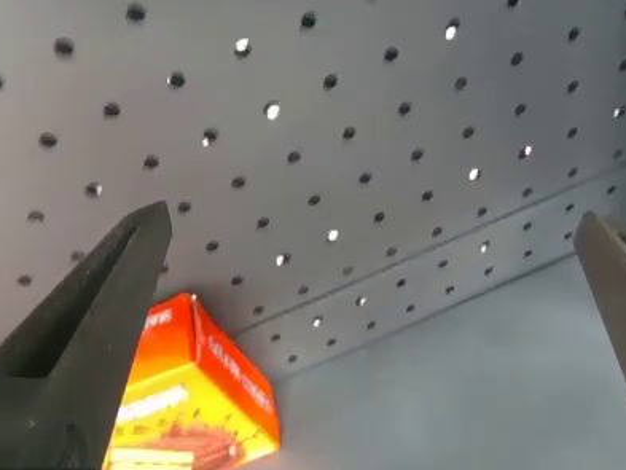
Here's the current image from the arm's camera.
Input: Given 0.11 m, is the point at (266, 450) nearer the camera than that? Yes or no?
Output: no
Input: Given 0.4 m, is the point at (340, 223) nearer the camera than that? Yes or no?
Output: yes
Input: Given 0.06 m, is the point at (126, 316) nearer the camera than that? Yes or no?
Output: no
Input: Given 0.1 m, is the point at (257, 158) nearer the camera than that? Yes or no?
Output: no
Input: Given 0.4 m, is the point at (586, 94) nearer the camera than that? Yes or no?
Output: yes
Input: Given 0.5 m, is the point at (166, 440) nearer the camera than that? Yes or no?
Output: yes
